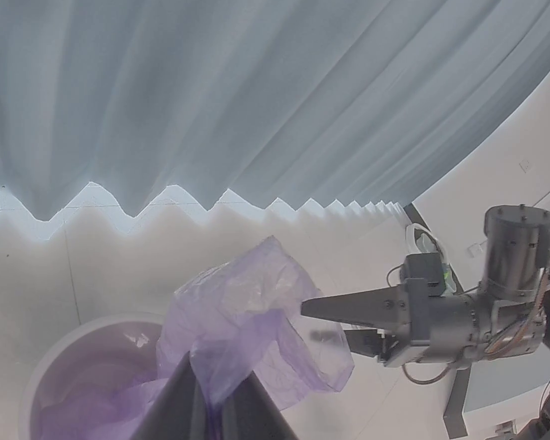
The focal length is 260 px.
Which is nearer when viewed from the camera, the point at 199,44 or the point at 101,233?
the point at 199,44

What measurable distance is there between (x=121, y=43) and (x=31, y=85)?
0.14m

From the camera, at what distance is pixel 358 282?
104.5 cm

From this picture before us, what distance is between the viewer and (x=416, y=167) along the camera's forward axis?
1.36 metres

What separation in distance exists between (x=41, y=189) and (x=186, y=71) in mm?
315

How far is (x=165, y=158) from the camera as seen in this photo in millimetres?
443

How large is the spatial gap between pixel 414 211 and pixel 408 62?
5.823 feet

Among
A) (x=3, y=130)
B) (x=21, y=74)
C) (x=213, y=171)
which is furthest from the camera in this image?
(x=213, y=171)

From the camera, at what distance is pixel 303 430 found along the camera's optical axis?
0.55 meters

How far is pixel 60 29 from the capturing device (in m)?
0.17

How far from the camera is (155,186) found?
49.7cm

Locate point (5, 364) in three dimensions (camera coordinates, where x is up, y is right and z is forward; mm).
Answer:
(-244, -409, 235)

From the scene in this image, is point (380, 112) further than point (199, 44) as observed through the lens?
Yes

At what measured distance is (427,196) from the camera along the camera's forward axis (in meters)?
2.04

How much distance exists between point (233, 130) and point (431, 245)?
1.87 metres

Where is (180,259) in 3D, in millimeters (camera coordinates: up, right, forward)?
(-98, -227, 603)

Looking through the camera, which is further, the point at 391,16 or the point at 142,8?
the point at 391,16

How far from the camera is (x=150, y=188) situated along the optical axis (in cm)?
48.4

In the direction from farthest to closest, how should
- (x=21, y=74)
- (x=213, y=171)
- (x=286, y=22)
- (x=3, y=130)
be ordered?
(x=213, y=171)
(x=286, y=22)
(x=3, y=130)
(x=21, y=74)

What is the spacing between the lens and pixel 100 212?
0.51 meters

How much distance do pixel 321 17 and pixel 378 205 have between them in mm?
1422

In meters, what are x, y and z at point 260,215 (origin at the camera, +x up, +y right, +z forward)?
(0.013, -0.048, 0.898)

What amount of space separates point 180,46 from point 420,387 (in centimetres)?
136.3
